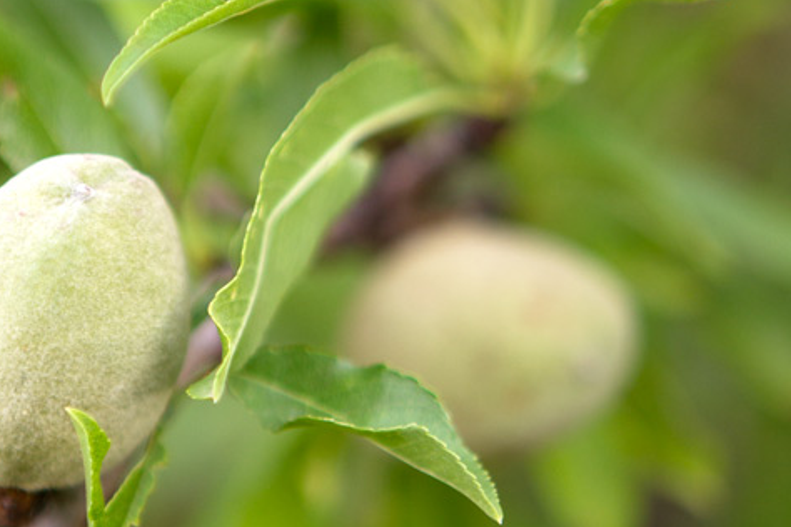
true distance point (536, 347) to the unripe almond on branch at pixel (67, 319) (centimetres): 8.8
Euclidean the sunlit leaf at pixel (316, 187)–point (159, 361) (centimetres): 2.7
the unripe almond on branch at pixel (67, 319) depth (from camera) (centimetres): 17.4
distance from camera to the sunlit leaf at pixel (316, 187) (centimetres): 19.1
